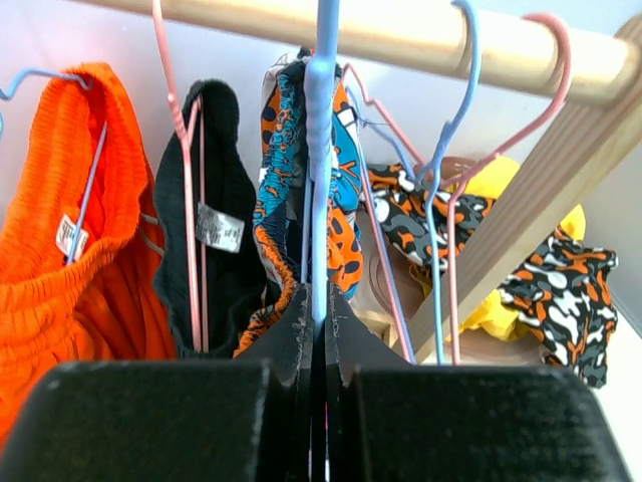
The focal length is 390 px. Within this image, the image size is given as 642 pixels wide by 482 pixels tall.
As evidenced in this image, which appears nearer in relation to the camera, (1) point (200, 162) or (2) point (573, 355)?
(1) point (200, 162)

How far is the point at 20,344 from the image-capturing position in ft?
0.697

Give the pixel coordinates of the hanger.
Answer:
[321,121]

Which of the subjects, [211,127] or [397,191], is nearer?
[211,127]

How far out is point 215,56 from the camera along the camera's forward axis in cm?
46.5

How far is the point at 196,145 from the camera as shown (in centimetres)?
36.1

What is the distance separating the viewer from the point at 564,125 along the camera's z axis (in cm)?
19.9

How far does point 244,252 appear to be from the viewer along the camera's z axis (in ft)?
1.179

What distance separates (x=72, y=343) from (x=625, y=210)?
3.152 feet

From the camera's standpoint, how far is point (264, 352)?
81mm

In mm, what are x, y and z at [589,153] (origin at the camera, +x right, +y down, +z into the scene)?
(128, -42, 183)

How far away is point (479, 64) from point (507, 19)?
0.071 feet

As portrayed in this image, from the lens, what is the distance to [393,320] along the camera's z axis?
64.9cm

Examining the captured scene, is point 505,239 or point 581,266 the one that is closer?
point 505,239

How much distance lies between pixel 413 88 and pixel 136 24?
403 millimetres

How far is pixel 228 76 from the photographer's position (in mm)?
491

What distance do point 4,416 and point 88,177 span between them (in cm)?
22.6

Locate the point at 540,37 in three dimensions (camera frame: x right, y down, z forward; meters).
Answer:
(0.090, -0.084, 0.158)
